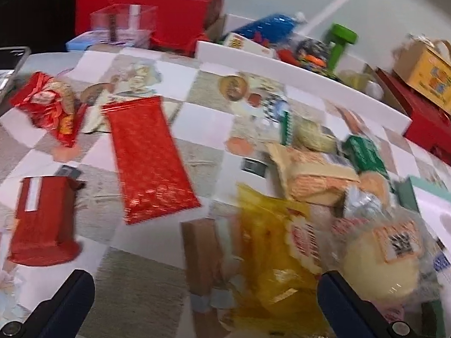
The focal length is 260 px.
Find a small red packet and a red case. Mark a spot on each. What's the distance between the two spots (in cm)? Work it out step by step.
Small red packet: pixel (154, 179), depth ≈ 20.8 cm
Red case: pixel (183, 19), depth ≈ 44.0 cm
Gap in the image plane ≈ 34.1 cm
Depth gap = 44.0 − 20.8 = 23.2 cm
Distance = √(gap in the image plane² + depth gap²) = √(34.1² + 23.2²) = 41.2 cm
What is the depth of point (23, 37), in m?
0.364
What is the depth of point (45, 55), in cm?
37.1
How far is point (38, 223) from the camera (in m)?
0.152
